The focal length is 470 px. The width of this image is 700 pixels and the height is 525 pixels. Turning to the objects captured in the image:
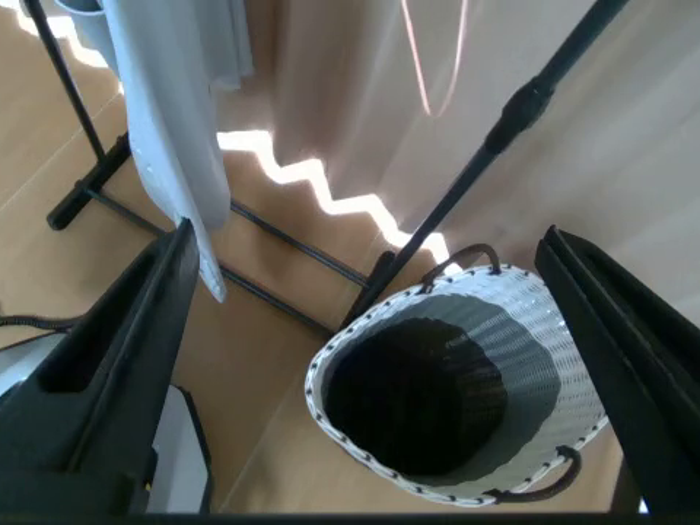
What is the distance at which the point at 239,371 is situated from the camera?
107.3cm

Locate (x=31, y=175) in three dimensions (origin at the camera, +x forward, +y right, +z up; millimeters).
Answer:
(1087, -753, 205)

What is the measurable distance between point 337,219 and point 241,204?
0.807 ft

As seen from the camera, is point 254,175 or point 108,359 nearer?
point 108,359

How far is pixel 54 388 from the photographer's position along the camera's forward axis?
0.100m

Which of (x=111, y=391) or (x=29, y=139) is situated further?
(x=29, y=139)

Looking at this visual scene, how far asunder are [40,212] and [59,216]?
5.2cm

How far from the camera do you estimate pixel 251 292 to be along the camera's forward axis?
3.679ft

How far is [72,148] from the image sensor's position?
44.03 inches

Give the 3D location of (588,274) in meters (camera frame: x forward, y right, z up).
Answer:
(0.133, 0.066, -0.003)

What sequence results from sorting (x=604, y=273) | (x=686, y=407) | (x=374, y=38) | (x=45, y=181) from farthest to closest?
1. (x=45, y=181)
2. (x=374, y=38)
3. (x=604, y=273)
4. (x=686, y=407)

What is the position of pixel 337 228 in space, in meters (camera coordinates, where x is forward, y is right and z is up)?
(1.222, -0.034, 0.088)

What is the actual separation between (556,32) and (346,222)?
0.678 metres

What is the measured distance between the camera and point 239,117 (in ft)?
3.826

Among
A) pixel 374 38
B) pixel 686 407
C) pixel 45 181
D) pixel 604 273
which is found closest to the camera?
pixel 686 407

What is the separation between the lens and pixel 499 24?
677mm

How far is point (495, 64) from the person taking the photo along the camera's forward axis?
740 mm

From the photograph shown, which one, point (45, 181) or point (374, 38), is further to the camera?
point (45, 181)

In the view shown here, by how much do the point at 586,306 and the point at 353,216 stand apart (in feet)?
3.660

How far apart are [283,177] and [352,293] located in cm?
34.7

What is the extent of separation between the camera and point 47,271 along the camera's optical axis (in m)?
1.055

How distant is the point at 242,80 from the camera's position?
1.010 meters

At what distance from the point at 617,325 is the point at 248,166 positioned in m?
1.163
